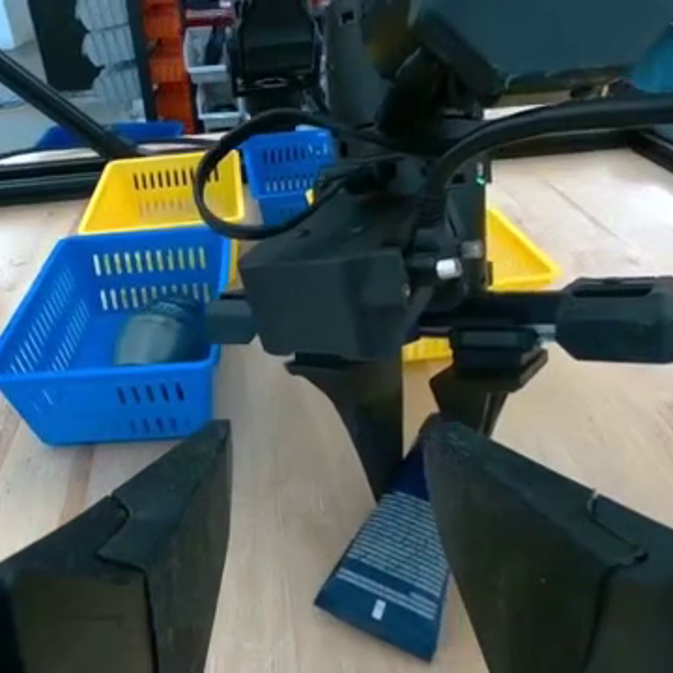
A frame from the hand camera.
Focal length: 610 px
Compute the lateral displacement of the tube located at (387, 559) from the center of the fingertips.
right: 3.5 centimetres
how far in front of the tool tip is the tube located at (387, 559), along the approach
9.3 centimetres
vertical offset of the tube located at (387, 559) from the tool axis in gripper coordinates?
down: 10.5 centimetres
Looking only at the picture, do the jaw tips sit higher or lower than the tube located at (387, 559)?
higher
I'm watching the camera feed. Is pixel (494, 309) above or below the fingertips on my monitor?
above
